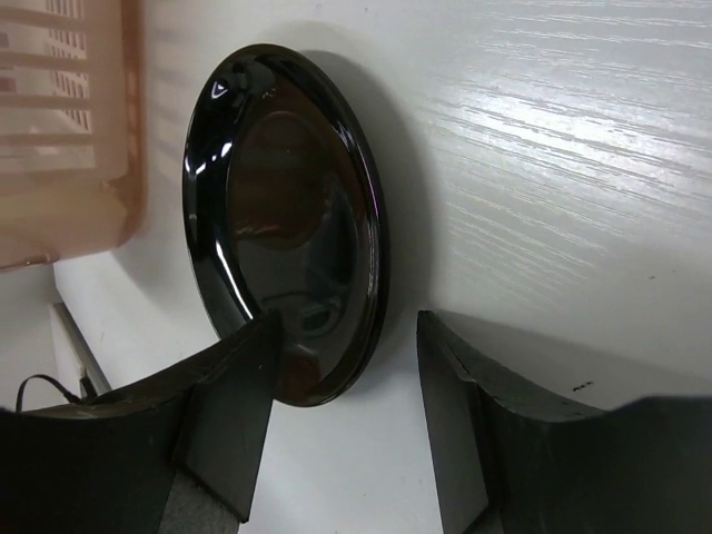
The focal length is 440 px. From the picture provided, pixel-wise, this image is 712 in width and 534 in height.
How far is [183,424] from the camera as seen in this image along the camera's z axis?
0.228 feet

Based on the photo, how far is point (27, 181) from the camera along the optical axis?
0.263 meters

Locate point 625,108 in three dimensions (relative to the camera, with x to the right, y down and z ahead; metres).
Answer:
(0.058, -0.035, 0.096)

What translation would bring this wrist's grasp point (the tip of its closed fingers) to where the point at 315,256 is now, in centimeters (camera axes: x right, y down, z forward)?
(-1.4, -2.2, 2.6)

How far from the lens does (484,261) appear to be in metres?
0.129

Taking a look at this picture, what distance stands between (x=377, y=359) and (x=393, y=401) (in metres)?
0.017

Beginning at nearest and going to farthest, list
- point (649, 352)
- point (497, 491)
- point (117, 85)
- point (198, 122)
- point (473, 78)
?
point (497, 491)
point (649, 352)
point (473, 78)
point (198, 122)
point (117, 85)

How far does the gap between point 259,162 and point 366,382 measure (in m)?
0.105

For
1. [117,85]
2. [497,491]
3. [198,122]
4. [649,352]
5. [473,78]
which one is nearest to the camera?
[497,491]

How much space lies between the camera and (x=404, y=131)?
5.59 inches

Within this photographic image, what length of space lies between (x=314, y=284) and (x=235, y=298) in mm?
64

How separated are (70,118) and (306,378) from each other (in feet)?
0.744

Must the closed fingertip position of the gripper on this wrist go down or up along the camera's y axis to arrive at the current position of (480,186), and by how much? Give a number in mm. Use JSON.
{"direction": "up", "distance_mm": 41}

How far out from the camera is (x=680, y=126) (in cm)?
9.0

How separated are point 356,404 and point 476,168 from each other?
0.111 m

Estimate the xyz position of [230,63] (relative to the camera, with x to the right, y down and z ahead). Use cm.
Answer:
(-5.5, -8.2, 17.7)

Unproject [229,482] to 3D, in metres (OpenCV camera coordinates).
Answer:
(-0.029, 0.047, 0.093)

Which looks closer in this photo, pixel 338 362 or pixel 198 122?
pixel 338 362

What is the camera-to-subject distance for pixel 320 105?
0.144 meters

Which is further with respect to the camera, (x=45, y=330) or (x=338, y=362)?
(x=45, y=330)

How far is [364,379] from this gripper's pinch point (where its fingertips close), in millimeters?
41

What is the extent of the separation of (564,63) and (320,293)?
11.4 cm

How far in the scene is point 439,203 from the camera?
5.40 inches

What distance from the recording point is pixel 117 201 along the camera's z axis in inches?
12.46

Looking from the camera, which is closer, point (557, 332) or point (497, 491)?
point (497, 491)

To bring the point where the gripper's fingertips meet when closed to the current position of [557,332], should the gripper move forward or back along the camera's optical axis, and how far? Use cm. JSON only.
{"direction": "back", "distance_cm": 3.3}

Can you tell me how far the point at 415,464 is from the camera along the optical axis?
0.165 metres
